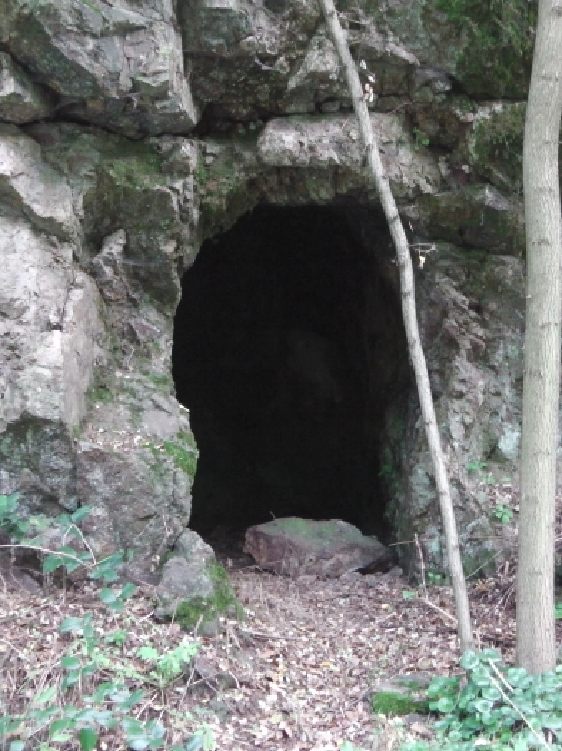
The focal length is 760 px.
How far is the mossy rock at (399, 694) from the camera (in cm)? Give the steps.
Edges: (369, 698), (426, 692)
Actual size ≈ 32.1 cm
Size in pixels = √((426 - 369)² + (698 - 692)²) = 57 px
Depth = focal length × actual size / size in pixels = 760 × 32.1 / 57 = 428.0 cm
